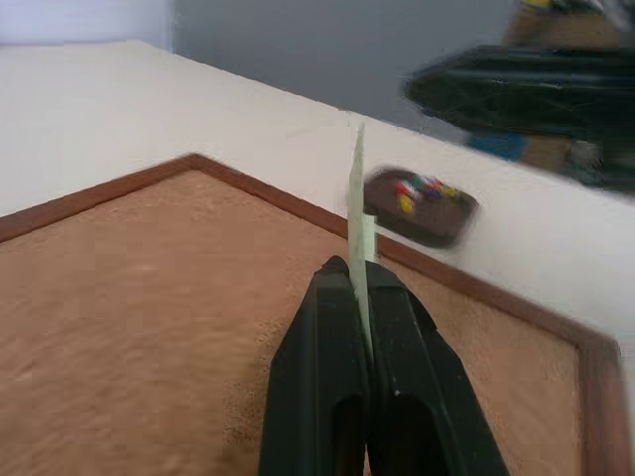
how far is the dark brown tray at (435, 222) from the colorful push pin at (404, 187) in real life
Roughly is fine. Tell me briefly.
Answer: Estimated: 43 millimetres.
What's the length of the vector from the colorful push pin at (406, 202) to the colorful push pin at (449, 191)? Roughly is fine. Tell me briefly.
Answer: It's about 53 millimetres.
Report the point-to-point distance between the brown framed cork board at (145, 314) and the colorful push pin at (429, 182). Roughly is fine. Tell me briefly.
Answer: The distance is about 245 millimetres.
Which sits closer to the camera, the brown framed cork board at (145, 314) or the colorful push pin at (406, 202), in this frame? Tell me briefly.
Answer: That would be the brown framed cork board.
